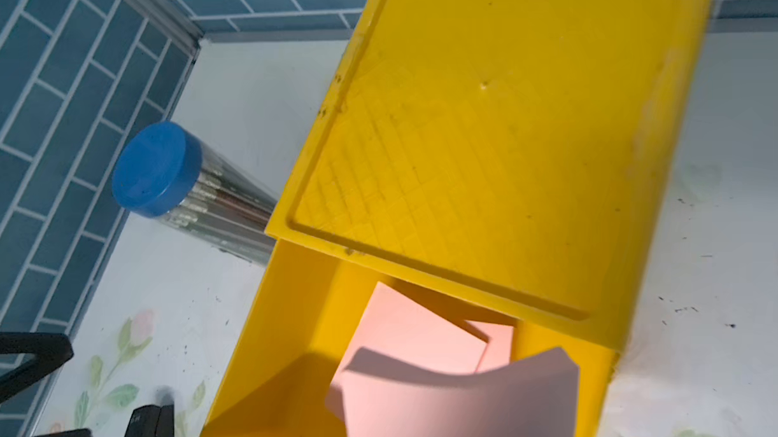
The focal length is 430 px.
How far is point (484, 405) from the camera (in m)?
0.07
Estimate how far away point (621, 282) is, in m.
0.17
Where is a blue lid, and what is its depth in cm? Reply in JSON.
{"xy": [160, 159], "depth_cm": 30.7}
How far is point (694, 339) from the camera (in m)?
0.35
